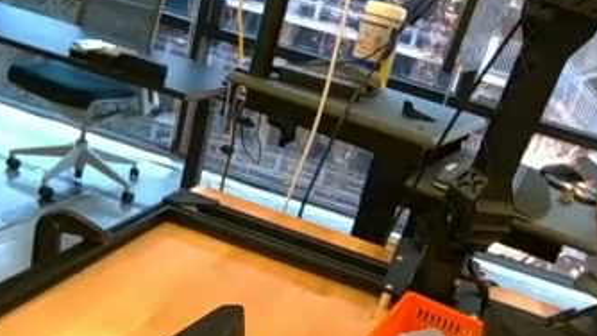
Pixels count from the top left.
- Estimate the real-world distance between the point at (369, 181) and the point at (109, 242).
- About 24 inches.
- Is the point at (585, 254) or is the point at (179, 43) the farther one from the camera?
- The point at (179, 43).
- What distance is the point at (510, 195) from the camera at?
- About 26 inches.
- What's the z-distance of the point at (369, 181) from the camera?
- About 44 inches.
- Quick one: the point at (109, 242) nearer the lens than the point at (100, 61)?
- Yes.
